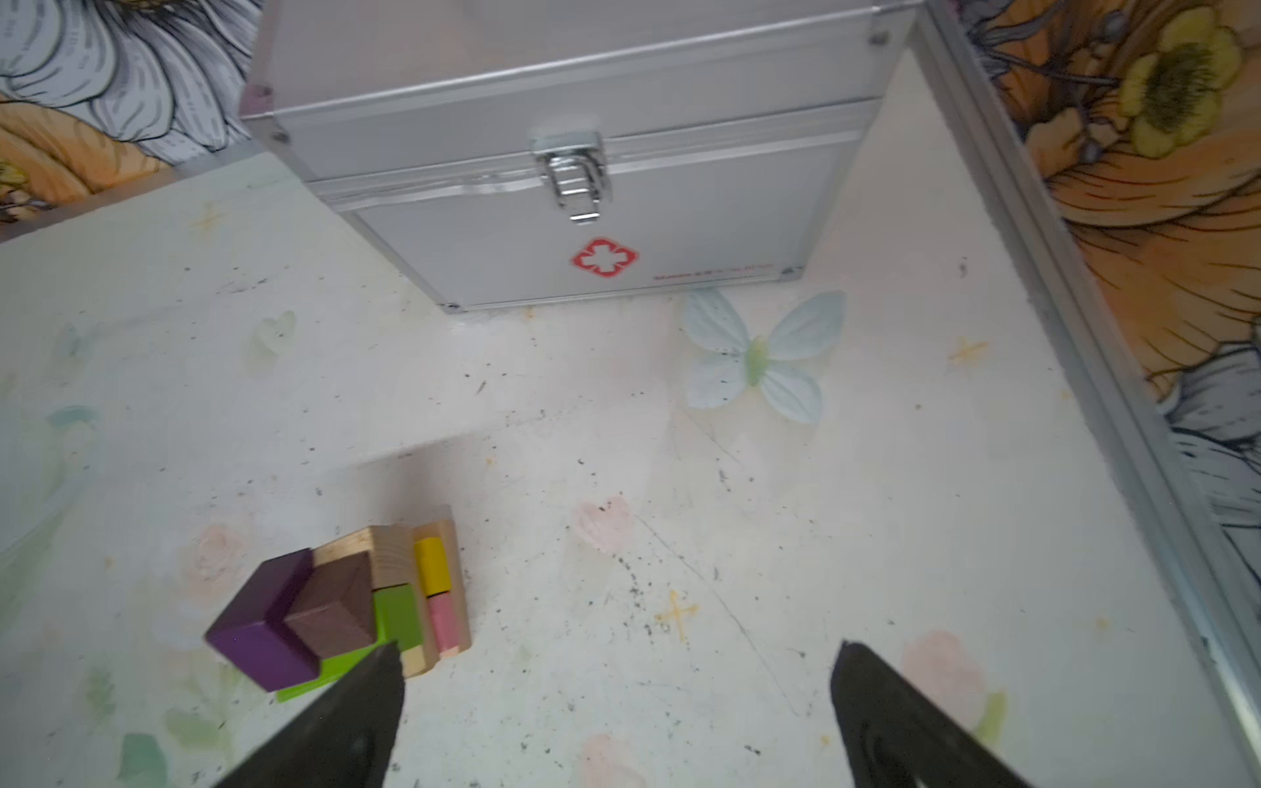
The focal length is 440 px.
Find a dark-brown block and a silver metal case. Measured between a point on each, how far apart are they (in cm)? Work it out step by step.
Dark-brown block: at (330, 616), depth ≈ 19.5 cm
Silver metal case: at (549, 149), depth ≈ 18.3 cm
Gap across the image ≈ 21.1 cm
Depth gap = 19.5 - 18.3 = 1.2 cm
Distance = √(gap across the image² + depth gap²) = √(21.1² + 1.2²) = 21.1 cm
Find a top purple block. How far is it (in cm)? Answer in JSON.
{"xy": [251, 635], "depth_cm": 19.0}
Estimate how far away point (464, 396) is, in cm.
31.0
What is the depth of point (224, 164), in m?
0.400
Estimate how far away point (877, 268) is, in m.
0.286
